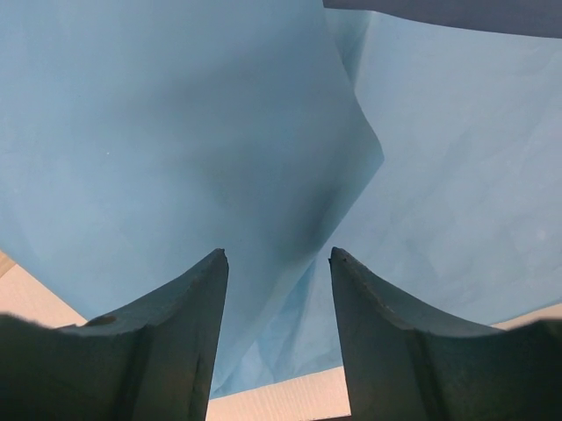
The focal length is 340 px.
farther from camera (the spot at (x=536, y=44) vs the spot at (x=171, y=341))	The spot at (x=536, y=44)
the spot at (x=115, y=272) distance from viewpoint	0.237 metres
the spot at (x=461, y=241) observed depth	0.202 metres
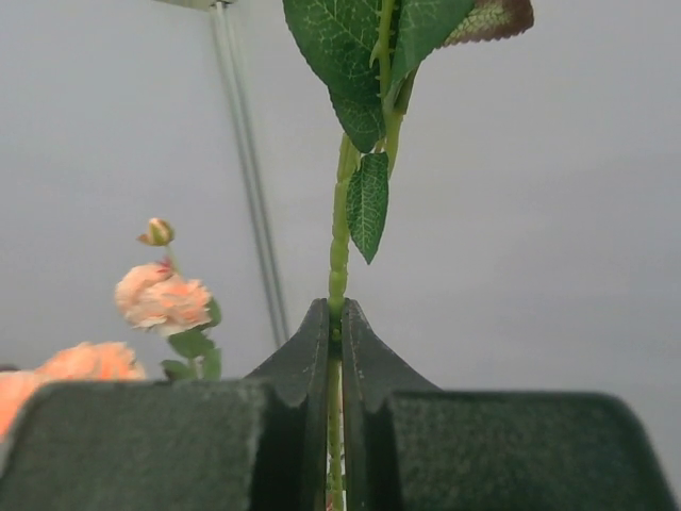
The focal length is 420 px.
farther from camera (the spot at (x=36, y=351) vs the spot at (x=129, y=334))	The spot at (x=129, y=334)
the spot at (x=152, y=301) distance from viewpoint	0.398 metres
the spot at (x=547, y=22) observed depth	0.461 metres
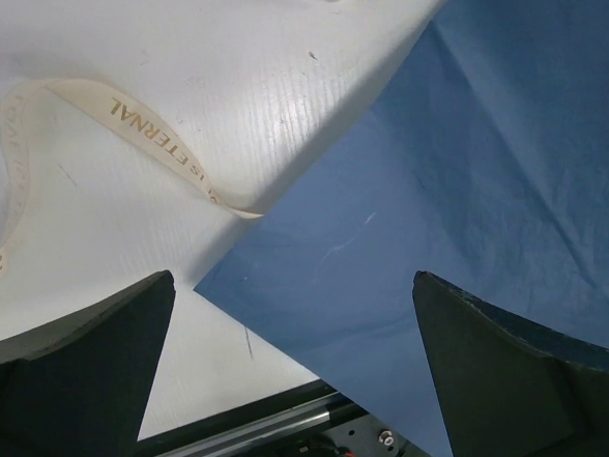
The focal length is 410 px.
farther from camera (the spot at (x=444, y=72) vs the spot at (x=491, y=204))	The spot at (x=491, y=204)
the spot at (x=295, y=213) distance from viewpoint	0.302 metres
the spot at (x=71, y=186) observed depth	0.257 metres
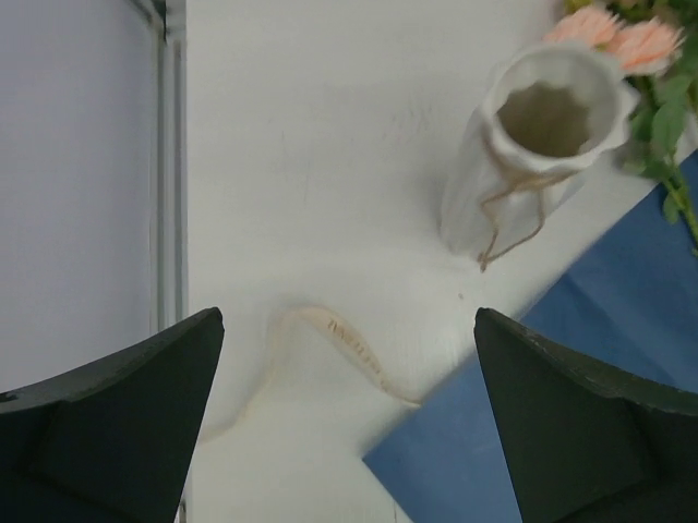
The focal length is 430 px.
farther from camera (the spot at (x=316, y=177) vs the spot at (x=618, y=332))	The spot at (x=316, y=177)
the spot at (x=235, y=486) distance from viewpoint	0.436 metres
the spot at (x=325, y=148) observed depth	0.477 metres
